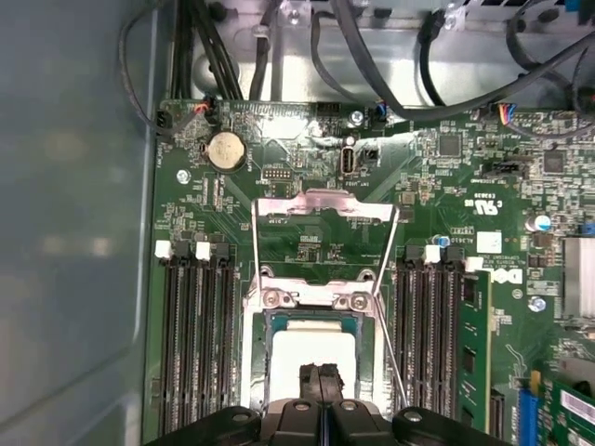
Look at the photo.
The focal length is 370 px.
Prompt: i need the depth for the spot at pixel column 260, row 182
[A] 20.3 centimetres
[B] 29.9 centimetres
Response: [A] 20.3 centimetres

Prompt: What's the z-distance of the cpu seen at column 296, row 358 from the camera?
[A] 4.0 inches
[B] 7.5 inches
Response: [B] 7.5 inches

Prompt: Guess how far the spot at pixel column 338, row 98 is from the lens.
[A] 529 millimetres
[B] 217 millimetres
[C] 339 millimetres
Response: [B] 217 millimetres

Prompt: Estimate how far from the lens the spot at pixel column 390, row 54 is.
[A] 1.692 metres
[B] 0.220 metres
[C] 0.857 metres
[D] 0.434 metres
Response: [B] 0.220 metres

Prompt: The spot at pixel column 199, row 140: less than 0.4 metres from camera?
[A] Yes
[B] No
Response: [A] Yes

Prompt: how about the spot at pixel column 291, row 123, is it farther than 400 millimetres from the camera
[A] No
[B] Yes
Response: [A] No

